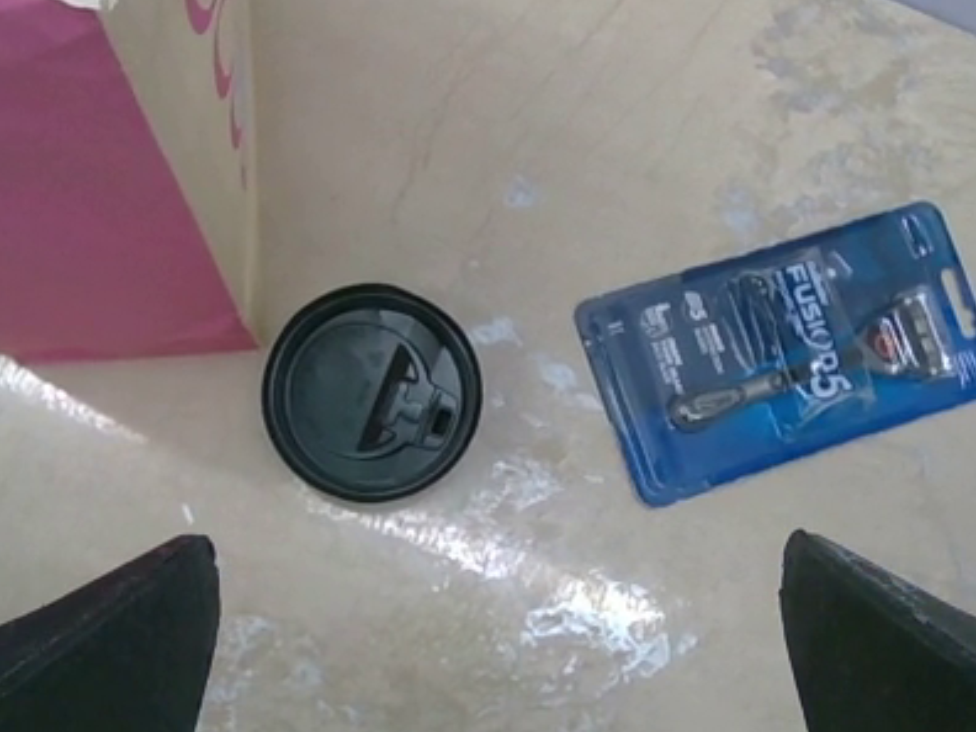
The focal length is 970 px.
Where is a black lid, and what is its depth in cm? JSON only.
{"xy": [375, 375], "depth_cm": 42.2}
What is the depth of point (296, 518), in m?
0.435
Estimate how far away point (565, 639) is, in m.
0.441
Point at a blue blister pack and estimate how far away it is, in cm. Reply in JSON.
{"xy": [743, 363], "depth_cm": 46.5}
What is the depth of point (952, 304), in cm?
48.4
